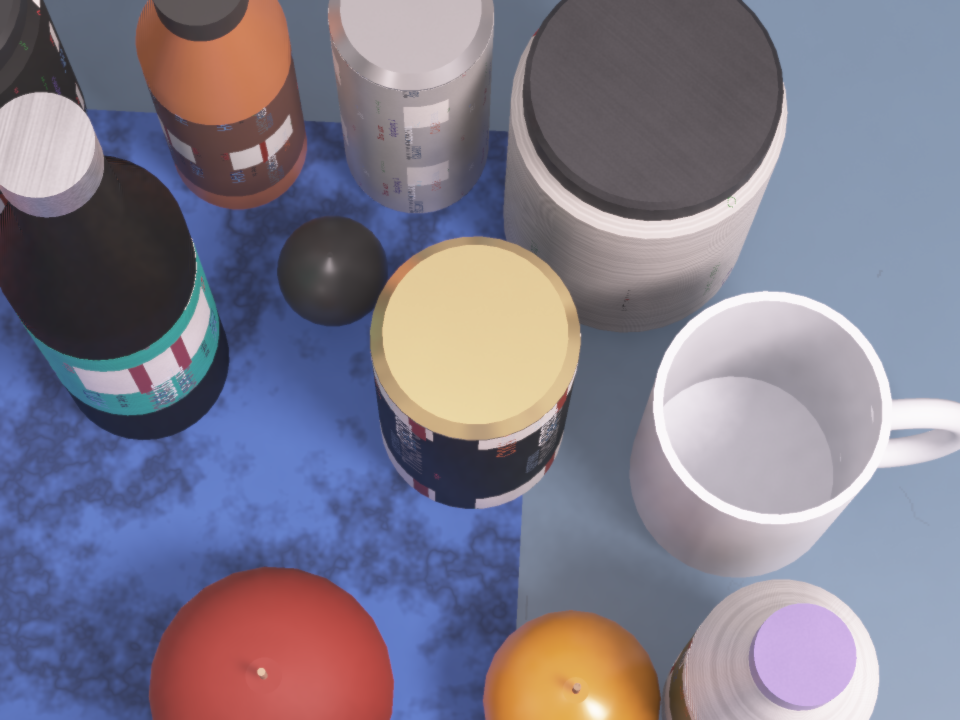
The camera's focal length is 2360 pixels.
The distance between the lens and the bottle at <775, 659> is 68.7 cm.
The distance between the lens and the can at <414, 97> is 75.3 cm.
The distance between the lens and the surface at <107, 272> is 69.2 cm.
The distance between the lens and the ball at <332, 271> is 82.7 cm.
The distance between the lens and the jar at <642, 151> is 73.3 cm.
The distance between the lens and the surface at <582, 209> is 74.6 cm.
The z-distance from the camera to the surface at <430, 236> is 87.1 cm.
